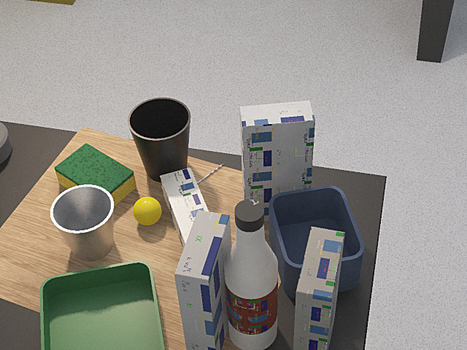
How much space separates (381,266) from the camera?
178.6 cm

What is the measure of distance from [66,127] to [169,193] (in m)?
1.229

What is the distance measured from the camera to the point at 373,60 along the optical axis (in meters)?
2.332

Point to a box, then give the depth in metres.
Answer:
[204, 281], 0.750 metres

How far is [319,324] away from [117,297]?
297mm

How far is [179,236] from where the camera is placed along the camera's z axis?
3.299ft

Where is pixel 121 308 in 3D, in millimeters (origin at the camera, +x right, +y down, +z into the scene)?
(-143, 170, 932)

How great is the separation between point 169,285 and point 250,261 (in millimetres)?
219

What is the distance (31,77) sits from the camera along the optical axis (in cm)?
233.3

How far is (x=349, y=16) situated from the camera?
249.8 cm

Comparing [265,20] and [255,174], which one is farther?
[265,20]

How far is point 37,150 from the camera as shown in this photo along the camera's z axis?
1139mm

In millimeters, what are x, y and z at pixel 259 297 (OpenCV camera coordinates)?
(29, 135, 803)

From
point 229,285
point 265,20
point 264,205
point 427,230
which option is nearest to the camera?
point 229,285

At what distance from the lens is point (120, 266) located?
0.935 metres

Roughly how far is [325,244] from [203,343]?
0.626ft

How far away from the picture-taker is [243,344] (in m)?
0.879

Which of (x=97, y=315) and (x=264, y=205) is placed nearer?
(x=97, y=315)
